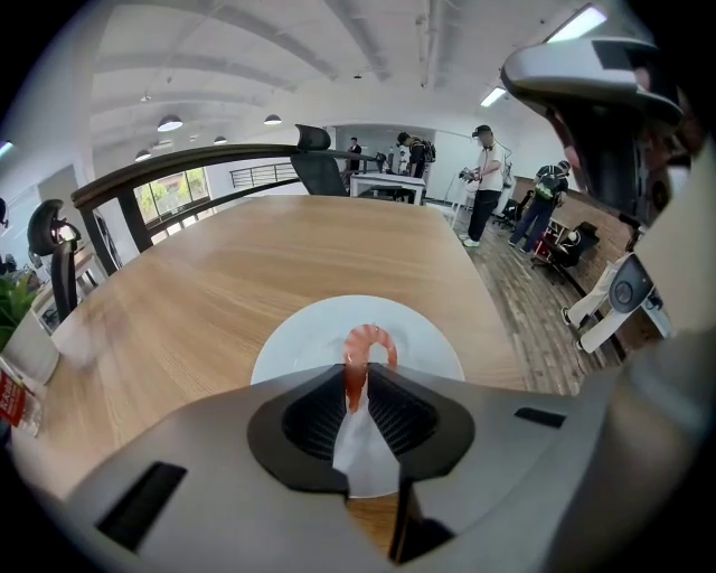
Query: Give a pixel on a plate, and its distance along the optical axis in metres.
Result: x=303, y=337, 0.135 meters
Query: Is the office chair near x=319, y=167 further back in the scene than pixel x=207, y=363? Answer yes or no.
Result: yes
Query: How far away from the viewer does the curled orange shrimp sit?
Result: 0.099 meters
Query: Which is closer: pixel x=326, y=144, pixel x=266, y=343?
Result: pixel x=266, y=343
